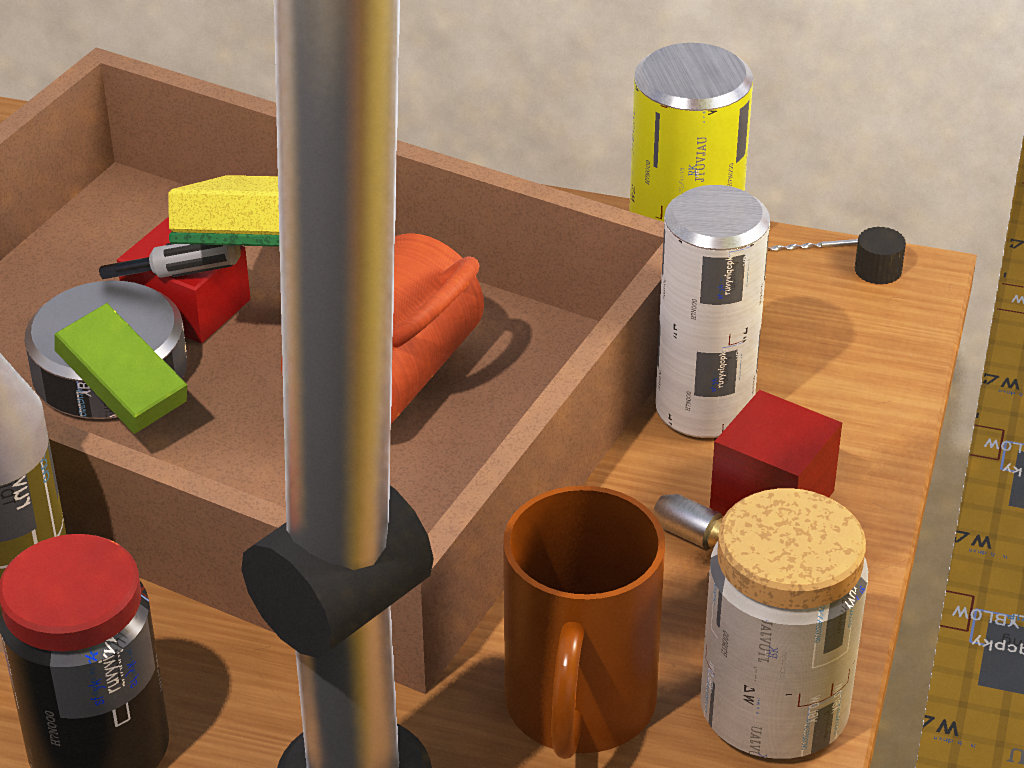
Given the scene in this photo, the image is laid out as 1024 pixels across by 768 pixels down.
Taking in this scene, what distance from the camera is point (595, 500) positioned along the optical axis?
103.9 cm

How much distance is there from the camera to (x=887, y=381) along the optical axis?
1.25 m

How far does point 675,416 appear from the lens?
1.21m

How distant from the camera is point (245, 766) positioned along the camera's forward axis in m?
1.04

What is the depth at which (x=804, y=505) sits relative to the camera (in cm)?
100.9

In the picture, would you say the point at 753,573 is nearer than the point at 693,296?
Yes

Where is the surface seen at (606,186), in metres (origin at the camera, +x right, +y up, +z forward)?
(0.073, 0.153, 1.757)

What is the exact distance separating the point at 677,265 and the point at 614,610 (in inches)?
8.85

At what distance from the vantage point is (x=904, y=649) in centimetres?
198.5

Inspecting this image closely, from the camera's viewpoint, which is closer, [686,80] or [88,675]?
[88,675]

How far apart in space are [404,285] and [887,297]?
291 mm

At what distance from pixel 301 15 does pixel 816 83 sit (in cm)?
98.2

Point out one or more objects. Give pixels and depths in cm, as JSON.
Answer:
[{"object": "mug", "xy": [582, 631], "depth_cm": 99.1}, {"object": "sponge", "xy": [226, 212], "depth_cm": 117.5}]

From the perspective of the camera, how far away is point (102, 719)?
992 mm

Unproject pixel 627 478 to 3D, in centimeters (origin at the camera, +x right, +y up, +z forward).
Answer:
(6.1, -5.0, 119.1)

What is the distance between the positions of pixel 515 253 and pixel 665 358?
137mm

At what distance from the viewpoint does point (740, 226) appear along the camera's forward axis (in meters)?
1.13

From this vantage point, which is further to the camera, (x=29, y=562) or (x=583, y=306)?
(x=583, y=306)
